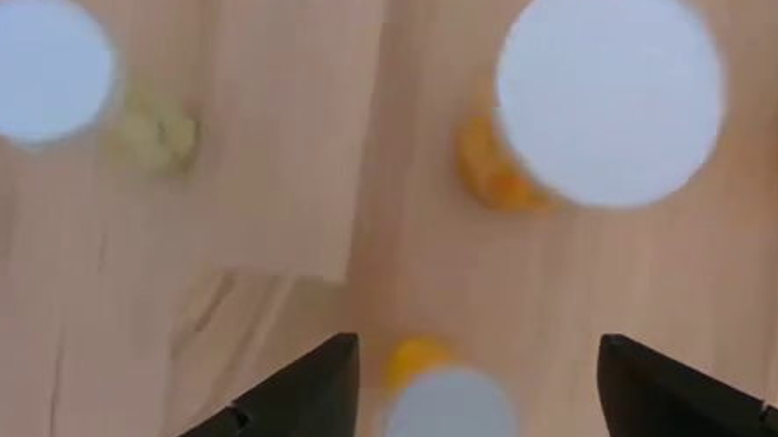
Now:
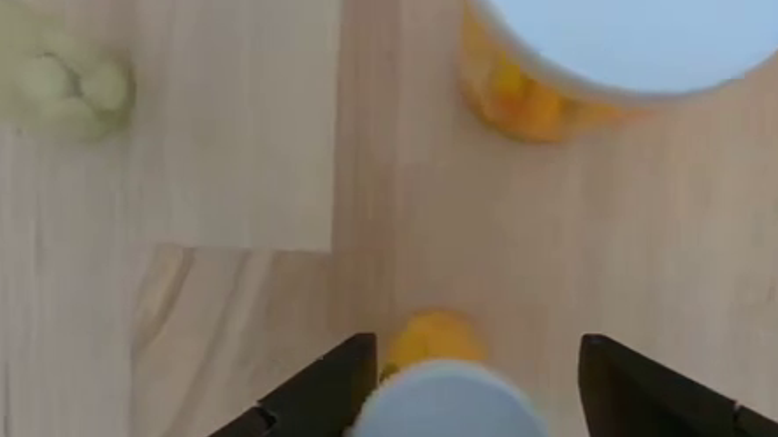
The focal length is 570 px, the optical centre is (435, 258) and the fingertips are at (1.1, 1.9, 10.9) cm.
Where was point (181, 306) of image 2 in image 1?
[218, 316]
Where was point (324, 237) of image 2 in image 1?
[339, 270]
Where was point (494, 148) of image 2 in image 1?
[476, 215]
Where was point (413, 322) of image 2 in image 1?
[407, 342]
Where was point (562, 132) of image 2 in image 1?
[529, 210]
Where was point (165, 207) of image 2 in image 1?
[211, 237]
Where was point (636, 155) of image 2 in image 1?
[581, 231]
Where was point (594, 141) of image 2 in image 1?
[552, 220]
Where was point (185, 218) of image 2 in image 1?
[226, 246]
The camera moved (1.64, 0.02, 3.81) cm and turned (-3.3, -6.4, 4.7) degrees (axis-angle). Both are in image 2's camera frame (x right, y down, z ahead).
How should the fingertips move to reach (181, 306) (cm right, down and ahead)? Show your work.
In image 1: (218, 316)
Lens distortion: small
Without the rotation = (218, 316) rotated by (3.3, 6.4, -4.7) degrees = (293, 296)
Disparity in x = 293 − 181 = 112 px
Pixels from centre = 293 − 435 = -142 px
Depth = (focal length × move right − pixels from centre × move ahead) / disparity = (570 × 1.64 − (-142) × 3.81) / 112 = (934.8 − (-541.02)) / 112 = 1475.82 / 112 = 13.2 cm
Right of the camera = (x − centre x) × depth / focal length = (181 − 435) × 13.2 / 570 = -5.9 cm
Down from the camera = (y − centre y) × depth / focal length = (306 − 258) × 13.2 / 570 = 1.1 cm
From the fingertips = (right, down, depth) − fingertips = (-5.9, 1.1, 13.2) − (1.1, 1.9, 10.9) = (-7.0, -0.8, 2.3) cm
Between the fingers? no
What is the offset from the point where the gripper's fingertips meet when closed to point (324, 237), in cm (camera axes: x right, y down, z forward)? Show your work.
In image 1: (339, 270)
Lens distortion: small
Without the rotation = (339, 270) rotated by (3.3, 6.4, -4.7) degrees = (403, 242)
Disparity in x = 403 − 324 = 79 px
Pixels from centre = 403 − 435 = -32 px
Depth = (focal length × move right − pixels from centre × move ahead) / disparity = (570 × 1.64 − (-32) × 3.81) / 79 = (934.8 − (-121.92)) / 79 = 1056.72 / 79 = 13.4 cm
Right of the camera = (x − centre x) × depth / focal length = (324 − 435) × 13.4 / 570 = -2.6 cm
Down from the camera = (y − centre y) × depth / focal length = (237 − 258) × 13.4 / 570 = -0.5 cm
From the fingertips = (right, down, depth) − fingertips = (-2.6, -0.5, 13.4) − (1.1, 1.9, 10.9) = (-3.7, -2.4, 2.5) cm
Between the fingers? no
